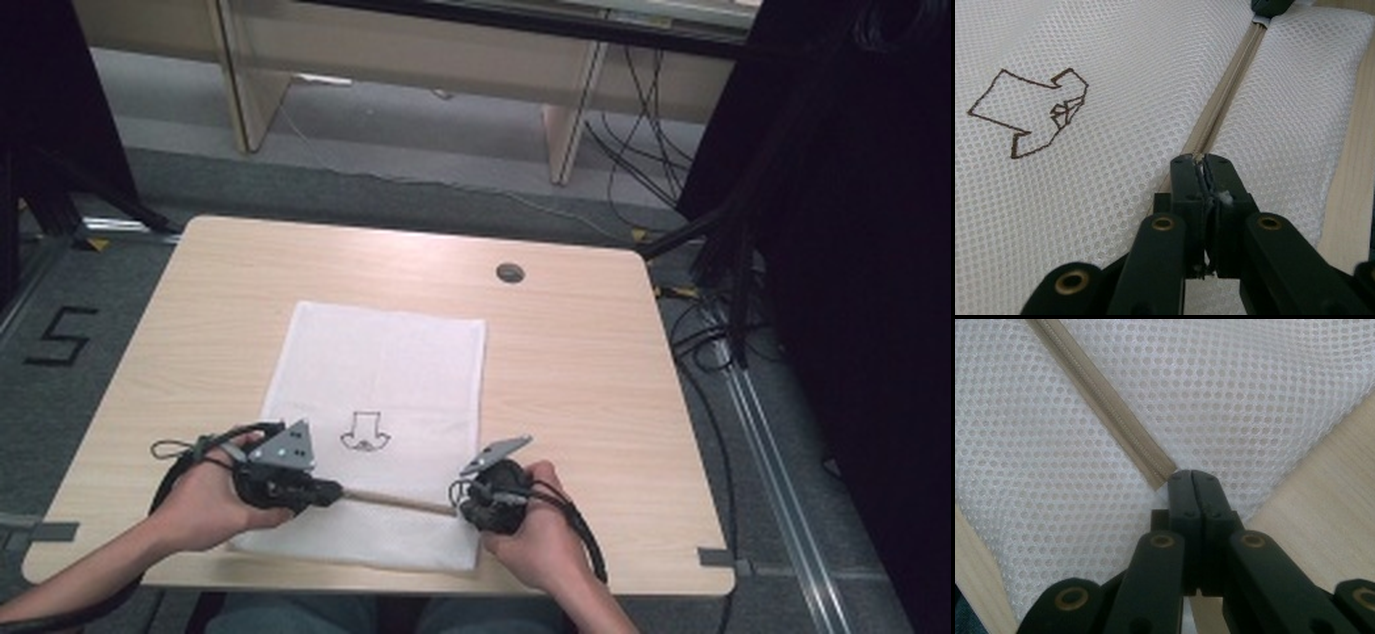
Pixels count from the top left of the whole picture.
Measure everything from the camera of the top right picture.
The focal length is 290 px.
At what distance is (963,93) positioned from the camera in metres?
0.170

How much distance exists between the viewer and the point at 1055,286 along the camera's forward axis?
5.7cm

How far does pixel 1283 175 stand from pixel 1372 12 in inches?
6.69

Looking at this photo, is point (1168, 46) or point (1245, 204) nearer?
point (1245, 204)

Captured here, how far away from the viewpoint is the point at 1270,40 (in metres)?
0.186

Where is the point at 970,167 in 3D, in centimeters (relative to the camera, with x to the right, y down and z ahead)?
(-10.1, 0.5, 15.0)

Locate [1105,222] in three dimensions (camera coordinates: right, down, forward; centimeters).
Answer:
(-2.5, 2.8, 12.2)

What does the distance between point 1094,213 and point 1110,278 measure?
3.04 inches

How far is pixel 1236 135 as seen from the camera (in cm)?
15.1

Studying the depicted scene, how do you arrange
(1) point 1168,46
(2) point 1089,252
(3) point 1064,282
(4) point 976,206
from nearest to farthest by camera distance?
(3) point 1064,282 < (2) point 1089,252 < (4) point 976,206 < (1) point 1168,46

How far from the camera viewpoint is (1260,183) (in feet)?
0.452

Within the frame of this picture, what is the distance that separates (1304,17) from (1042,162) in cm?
18.9

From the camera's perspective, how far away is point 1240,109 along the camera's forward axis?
0.160 metres

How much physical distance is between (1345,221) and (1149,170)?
106 mm

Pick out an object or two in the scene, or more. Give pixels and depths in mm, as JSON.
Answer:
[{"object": "beige zipper", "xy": [1225, 84], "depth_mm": 171}, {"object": "brown outline logo", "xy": [1031, 112], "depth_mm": 166}]

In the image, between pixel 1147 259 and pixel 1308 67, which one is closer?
pixel 1147 259

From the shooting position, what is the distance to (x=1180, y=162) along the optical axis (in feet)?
0.358

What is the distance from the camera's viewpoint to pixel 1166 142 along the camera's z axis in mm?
147
